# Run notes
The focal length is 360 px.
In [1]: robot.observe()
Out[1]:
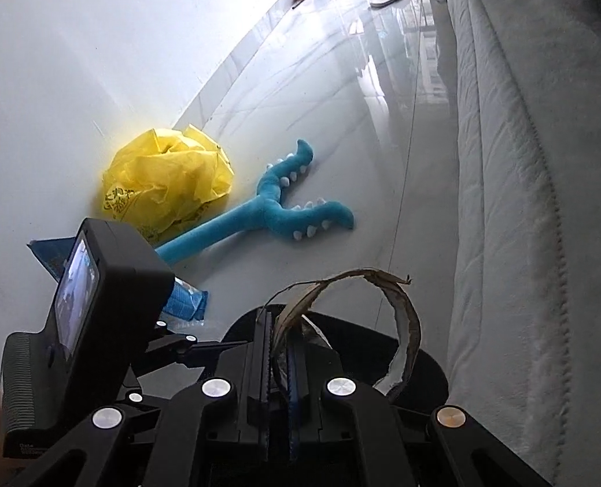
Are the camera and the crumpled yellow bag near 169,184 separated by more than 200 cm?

No

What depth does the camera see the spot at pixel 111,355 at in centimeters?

About 12.0 cm

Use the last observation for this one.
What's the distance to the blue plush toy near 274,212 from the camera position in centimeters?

About 73.8 cm

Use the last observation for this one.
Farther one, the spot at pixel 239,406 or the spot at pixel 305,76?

The spot at pixel 305,76

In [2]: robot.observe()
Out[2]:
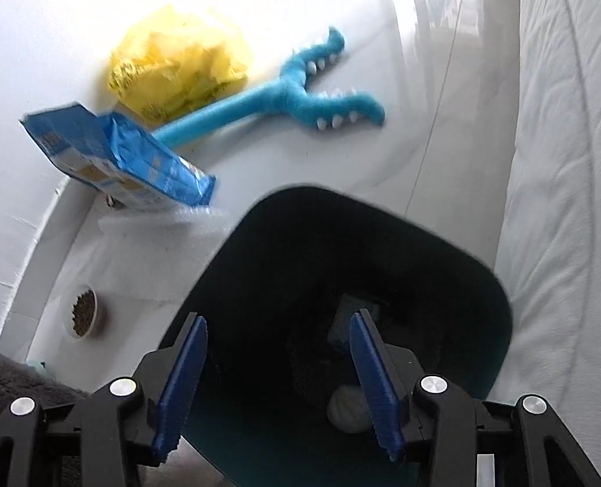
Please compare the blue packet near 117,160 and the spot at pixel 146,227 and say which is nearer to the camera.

The blue packet near 117,160

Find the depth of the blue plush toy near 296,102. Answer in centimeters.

About 62.7 cm

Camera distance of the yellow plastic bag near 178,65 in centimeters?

About 66.1 cm

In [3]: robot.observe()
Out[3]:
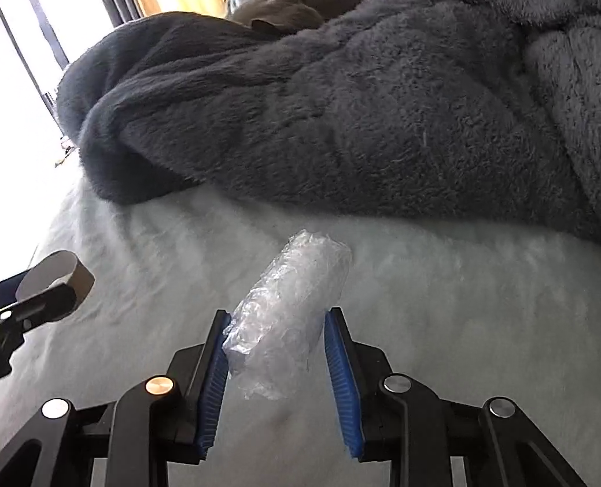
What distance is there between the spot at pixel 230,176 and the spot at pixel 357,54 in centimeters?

About 14.7 cm

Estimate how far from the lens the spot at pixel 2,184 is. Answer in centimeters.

About 126.2 cm

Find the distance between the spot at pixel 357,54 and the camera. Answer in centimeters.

About 26.2 cm

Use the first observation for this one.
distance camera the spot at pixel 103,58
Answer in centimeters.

About 76.7 cm

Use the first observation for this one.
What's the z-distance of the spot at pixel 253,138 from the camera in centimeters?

About 99.2 cm

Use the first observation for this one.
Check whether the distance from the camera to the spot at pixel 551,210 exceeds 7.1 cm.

Yes

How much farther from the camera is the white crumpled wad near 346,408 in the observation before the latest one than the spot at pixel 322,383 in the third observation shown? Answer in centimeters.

25.4 cm

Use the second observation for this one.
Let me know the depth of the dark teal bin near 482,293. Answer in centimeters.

About 20.8 cm

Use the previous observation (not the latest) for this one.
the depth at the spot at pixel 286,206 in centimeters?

About 27.6 cm

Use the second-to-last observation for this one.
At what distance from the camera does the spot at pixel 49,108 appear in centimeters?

About 60.8 cm

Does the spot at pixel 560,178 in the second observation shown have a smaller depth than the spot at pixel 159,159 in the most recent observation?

Yes

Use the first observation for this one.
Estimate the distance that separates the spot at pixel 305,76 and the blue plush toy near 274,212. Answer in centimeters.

About 61.3 cm

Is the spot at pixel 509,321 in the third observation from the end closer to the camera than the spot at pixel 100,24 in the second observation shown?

Yes

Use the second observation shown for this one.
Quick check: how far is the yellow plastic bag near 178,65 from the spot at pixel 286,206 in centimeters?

About 57.8 cm

